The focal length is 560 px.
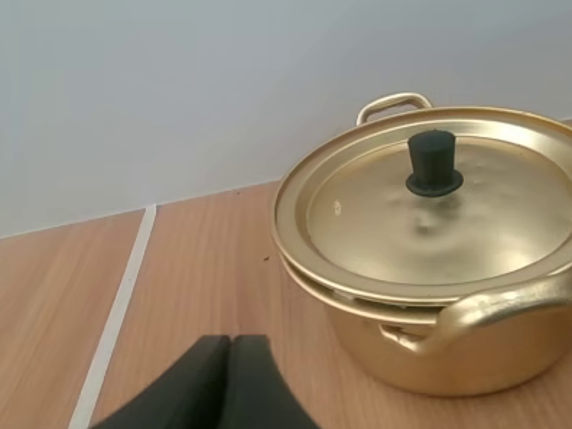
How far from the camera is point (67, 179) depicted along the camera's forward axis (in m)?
0.497

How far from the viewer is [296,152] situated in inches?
19.29

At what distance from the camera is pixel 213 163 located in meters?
0.493

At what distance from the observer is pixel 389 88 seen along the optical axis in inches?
18.19

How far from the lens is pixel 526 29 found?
43.9 centimetres

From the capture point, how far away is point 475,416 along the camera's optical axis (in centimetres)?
25.1

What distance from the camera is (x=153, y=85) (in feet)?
1.492

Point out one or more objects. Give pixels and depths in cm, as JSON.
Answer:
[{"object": "black knob", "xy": [434, 163], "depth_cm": 26.5}]

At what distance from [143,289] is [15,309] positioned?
0.102 metres

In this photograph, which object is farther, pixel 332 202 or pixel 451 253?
pixel 332 202

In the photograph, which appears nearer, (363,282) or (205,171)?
(363,282)

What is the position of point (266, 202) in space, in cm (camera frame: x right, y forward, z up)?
(-1.6, 47.1, 0.9)

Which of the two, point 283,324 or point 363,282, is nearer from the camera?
point 363,282

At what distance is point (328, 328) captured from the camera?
32.5 cm

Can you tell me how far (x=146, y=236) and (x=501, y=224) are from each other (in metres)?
0.308

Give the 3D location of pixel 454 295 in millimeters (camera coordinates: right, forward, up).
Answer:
(64, 212, -31)

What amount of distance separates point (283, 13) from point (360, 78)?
0.080 metres

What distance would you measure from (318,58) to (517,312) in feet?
1.023
